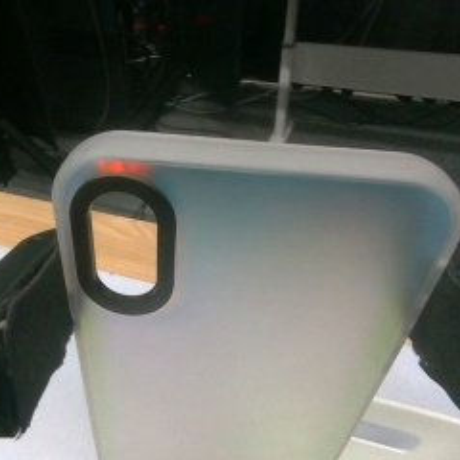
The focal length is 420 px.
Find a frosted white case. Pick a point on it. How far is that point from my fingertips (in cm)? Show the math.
Where the fingertips would meet: pixel (225, 253), depth: about 11.2 cm
Frosted white case: pixel (248, 307), depth: about 7.9 cm
Forward = object depth - fingertip depth = 7.9 - 11.2 = -3.3 cm
Right of the fingertips: about 0.2 cm
Down from the fingertips: about 0.8 cm
Total distance = sqrt(forward^2 + right^2 + down^2) = sqrt((-3.3)^2 + 0.2^2 + 0.8^2) = 3.4 cm
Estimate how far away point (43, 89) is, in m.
1.520
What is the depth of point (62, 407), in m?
0.303
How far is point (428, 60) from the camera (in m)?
1.330
